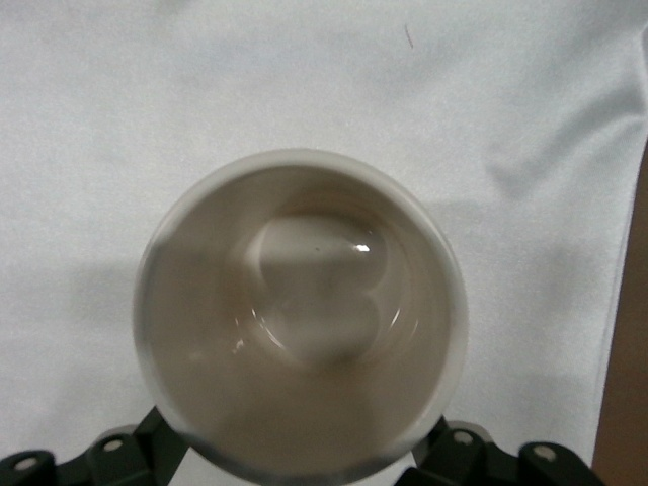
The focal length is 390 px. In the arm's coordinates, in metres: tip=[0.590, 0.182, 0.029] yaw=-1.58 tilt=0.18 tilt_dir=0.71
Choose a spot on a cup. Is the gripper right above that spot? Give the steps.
Cup: pixel (300, 316)
Spot straight below the gripper: (300, 387)
Error right in the picture ≈ -0.003 m
Error up in the picture ≈ 0.027 m
Picture right, in the arm's axes = (cos(yaw), sin(yaw)) = (cos(-1.58), sin(-1.58)) = (-0.009, -1.000)
Picture up, in the arm's axes = (-sin(yaw), cos(yaw)) = (1.000, -0.009)
Move = error right × picture right + error up × picture up = -0.003 × (-0.009, -1.000) + 0.027 × (1.000, -0.009) = (0.027, 0.003) m
Goal = tip + move = (0.590, 0.182) + (0.027, 0.003) = (0.617, 0.185) m
Distance to move = √(0.027² + 0.003²) = 0.027 m
Lined up (within 0.02 m)? 0.027 ≥ 0.02, so no
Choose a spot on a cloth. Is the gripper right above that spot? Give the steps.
Cloth: pixel (500, 108)
Spot straight below the gripper: (300, 387)
Error right in the picture ≈ 0.090 m
Error up in the picture ≈ 0.121 m
Picture right, in the arm's axes = (cos(yaw), sin(yaw)) = (cos(-1.58), sin(-1.58)) = (-0.009, -1.000)
Picture up, in the arm's axes = (-sin(yaw), cos(yaw)) = (1.000, -0.009)
Move = error right × picture right + error up × picture up = 0.090 × (-0.009, -1.000) + 0.121 × (1.000, -0.009) = (0.120, -0.091) m
Goal = tip + move = (0.590, 0.182) + (0.120, -0.091) = (0.710, 0.091) m
Distance to move = √(0.120² + (-0.091)²) = 0.151 m
Lined up (within 0.02 m)? 0.151 ≥ 0.02, so no
